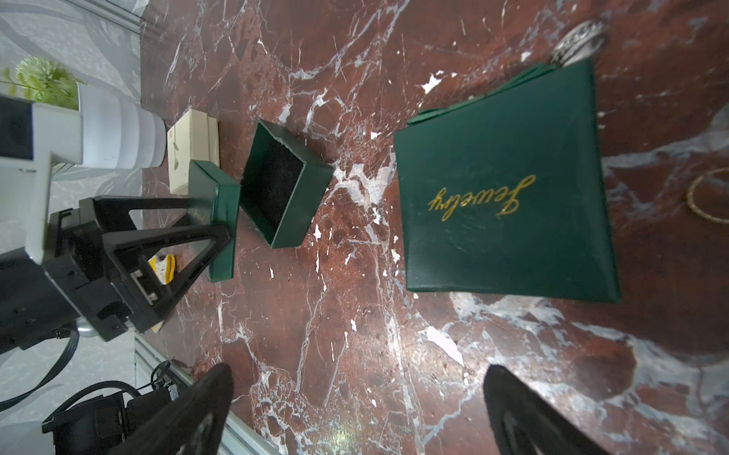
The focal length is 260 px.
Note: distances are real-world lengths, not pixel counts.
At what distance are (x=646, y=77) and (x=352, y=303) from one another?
202mm

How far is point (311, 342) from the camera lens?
9.57 inches

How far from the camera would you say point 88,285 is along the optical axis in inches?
6.39

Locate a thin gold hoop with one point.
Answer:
[690,194]

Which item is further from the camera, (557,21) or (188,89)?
(188,89)

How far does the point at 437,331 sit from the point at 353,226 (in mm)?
95

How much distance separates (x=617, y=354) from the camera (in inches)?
4.59

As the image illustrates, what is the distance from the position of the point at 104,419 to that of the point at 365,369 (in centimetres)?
42.2

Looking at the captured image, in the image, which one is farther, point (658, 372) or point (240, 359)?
point (240, 359)

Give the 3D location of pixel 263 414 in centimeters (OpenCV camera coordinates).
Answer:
(-10.5, 19.9, 29.4)

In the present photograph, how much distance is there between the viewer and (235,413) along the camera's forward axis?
335mm

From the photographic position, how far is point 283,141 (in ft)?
0.71

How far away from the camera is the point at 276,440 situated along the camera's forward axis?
0.28 meters

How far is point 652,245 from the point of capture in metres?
0.11

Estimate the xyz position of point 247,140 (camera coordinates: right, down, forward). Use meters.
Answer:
(-0.130, -0.099, 0.311)

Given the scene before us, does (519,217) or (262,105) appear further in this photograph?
(262,105)

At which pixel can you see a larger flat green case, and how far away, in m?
[505,197], 0.110 m

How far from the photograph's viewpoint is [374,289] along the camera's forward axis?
0.653 feet

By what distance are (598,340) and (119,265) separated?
26.9 centimetres
